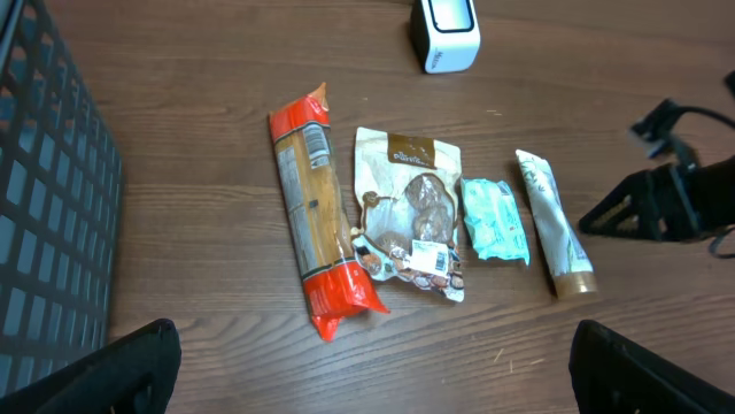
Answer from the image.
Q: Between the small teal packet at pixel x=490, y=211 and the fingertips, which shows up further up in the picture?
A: The small teal packet at pixel x=490, y=211.
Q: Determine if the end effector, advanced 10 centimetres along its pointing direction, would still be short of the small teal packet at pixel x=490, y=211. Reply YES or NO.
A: YES.
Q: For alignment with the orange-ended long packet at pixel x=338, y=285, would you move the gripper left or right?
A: Left.
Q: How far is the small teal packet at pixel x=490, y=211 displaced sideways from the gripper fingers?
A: Right by 16.0 centimetres.
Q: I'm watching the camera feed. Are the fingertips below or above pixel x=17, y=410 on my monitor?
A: Above.
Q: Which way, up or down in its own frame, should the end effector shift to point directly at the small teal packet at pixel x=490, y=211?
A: Down.
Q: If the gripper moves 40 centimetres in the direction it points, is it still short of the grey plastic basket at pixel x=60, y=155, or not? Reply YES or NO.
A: NO.
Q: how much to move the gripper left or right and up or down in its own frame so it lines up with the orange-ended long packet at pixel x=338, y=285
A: Left by 3.2 centimetres; down by 17.2 centimetres.
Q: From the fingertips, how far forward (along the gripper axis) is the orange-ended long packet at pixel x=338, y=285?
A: 24.3 centimetres.
